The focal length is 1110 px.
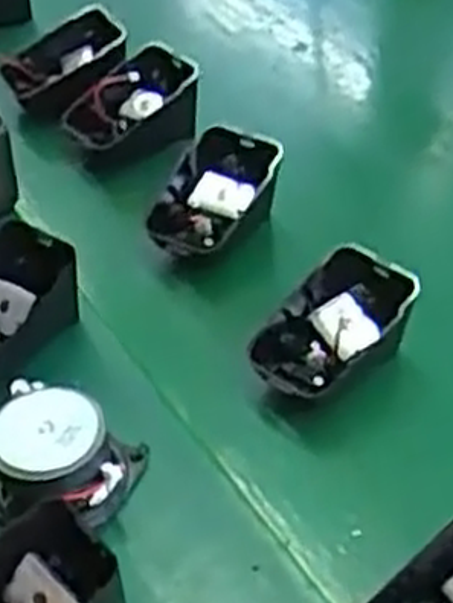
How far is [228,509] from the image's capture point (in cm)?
41.9

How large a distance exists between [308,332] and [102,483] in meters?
0.119

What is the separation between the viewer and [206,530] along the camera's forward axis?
41.2 cm

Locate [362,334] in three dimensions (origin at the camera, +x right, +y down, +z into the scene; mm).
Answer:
(57, 14, 470)

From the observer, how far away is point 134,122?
598 millimetres

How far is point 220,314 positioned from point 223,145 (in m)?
0.096

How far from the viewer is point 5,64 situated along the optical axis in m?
0.632

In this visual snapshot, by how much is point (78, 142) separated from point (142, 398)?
175 mm

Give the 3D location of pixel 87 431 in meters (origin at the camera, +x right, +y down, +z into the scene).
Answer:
(-0.051, 0.048, 0.407)

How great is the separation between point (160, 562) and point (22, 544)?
55mm

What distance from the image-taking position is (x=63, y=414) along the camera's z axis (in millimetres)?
410

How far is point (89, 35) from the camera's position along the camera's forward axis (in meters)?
0.635

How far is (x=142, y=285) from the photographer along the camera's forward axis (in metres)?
0.536

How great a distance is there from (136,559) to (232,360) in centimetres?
10.6

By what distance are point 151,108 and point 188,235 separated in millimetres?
102

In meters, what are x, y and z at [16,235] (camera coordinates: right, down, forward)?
(-0.092, -0.028, 0.490)

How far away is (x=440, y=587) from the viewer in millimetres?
380

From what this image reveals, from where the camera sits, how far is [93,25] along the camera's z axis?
2.093 ft
